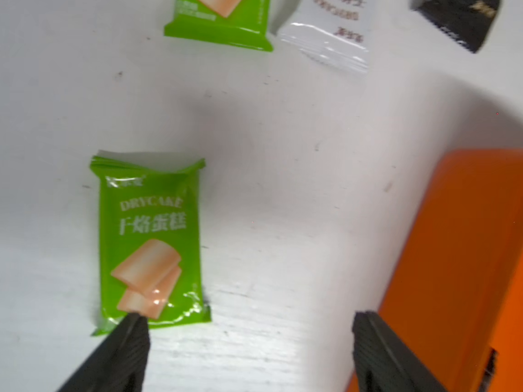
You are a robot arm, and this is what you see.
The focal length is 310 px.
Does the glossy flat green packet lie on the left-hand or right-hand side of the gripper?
left

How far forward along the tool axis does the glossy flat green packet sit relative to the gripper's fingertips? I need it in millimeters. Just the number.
43

